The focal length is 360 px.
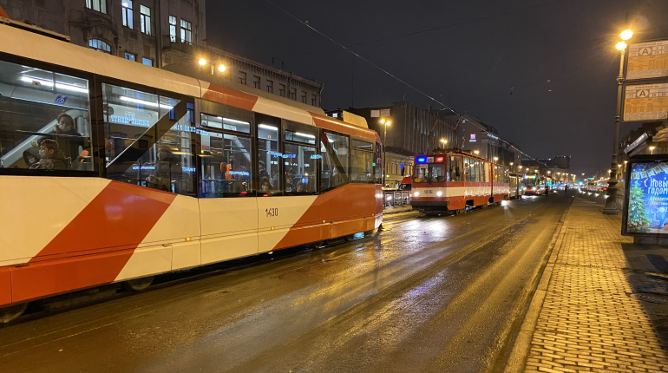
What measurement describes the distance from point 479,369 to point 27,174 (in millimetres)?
5564

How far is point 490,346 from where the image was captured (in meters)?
4.11

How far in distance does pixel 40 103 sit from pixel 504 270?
28.2ft

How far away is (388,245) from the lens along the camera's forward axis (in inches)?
418

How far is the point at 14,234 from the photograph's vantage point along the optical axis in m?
4.22

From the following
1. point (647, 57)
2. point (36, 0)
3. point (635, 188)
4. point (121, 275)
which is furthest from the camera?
point (36, 0)

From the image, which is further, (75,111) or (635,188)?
(635,188)

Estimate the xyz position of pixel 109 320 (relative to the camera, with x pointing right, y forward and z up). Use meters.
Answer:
(-2.95, 4.73, -1.76)

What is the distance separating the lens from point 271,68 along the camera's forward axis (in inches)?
1313

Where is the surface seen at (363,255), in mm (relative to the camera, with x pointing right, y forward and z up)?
(746, 9234, -1771)

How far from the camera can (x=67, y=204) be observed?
4.66m

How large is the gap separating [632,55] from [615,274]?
835cm

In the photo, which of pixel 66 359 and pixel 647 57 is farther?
pixel 647 57

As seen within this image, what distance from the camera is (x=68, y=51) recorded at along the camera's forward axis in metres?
4.76

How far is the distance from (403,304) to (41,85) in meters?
5.76

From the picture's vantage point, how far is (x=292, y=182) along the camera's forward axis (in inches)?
333

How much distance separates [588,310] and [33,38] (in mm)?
8166

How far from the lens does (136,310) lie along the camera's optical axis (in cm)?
511

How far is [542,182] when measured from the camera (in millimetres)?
68875

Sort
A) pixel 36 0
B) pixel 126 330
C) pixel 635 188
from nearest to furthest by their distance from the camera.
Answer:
pixel 126 330, pixel 635 188, pixel 36 0

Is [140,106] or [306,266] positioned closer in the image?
[140,106]

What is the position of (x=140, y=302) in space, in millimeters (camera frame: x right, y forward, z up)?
(-2930, 5457, -1758)

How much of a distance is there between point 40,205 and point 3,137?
0.87 metres
